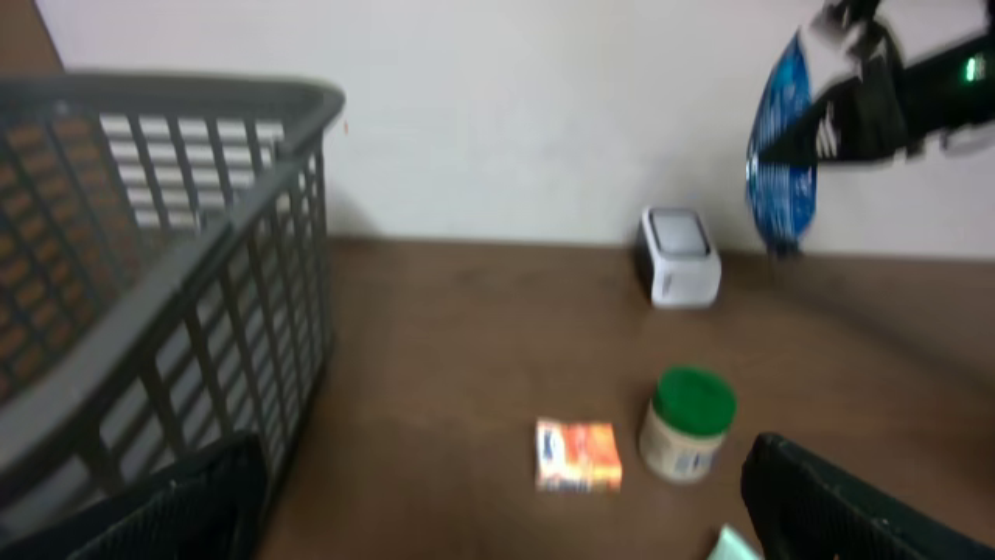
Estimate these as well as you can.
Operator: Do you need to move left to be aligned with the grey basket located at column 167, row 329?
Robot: yes
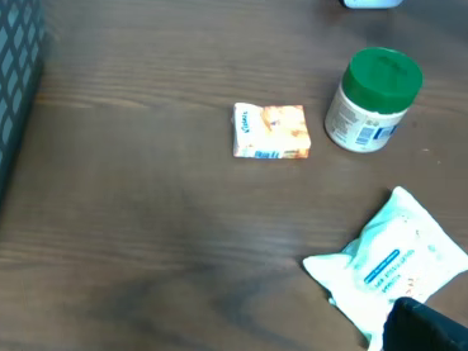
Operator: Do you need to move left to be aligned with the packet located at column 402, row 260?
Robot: no
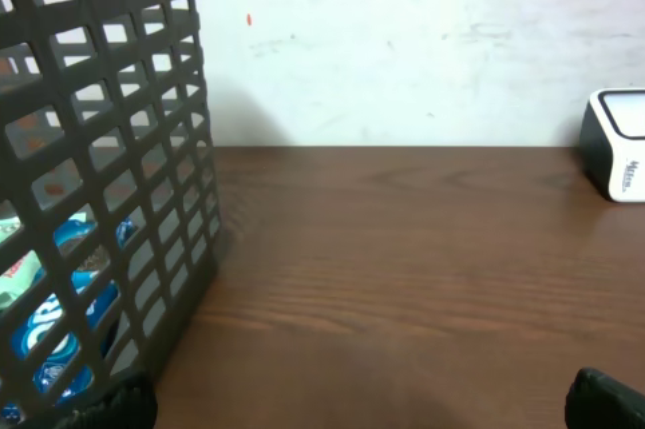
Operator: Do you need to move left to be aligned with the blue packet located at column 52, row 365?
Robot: yes
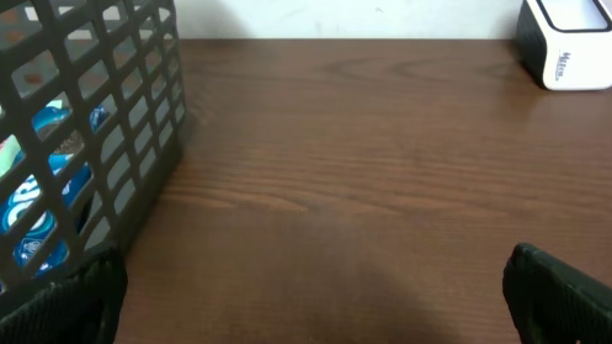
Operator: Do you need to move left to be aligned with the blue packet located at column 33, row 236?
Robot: yes
